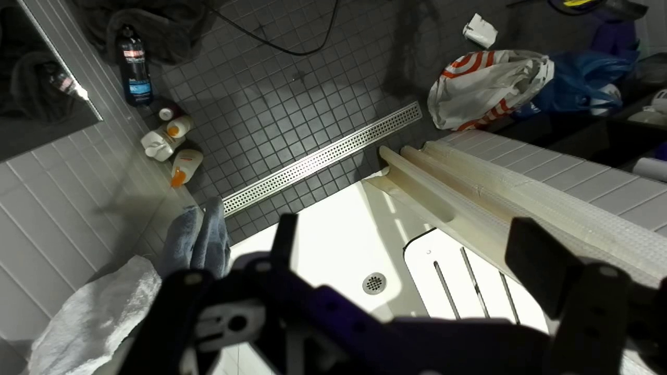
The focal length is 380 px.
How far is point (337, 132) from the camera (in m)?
1.402
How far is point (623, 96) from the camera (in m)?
1.304
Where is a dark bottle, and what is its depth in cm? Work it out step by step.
Location: (135, 76)
Endpoints: (125, 26), (141, 105)
Apparent size = √((141 - 125)² + (105 - 26)²) = 81 px
Physical size ≈ 22.1 cm
Depth = focal length · physical size / apparent size = 380 · 22.1 / 81 = 103.7 cm
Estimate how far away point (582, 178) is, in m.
0.906
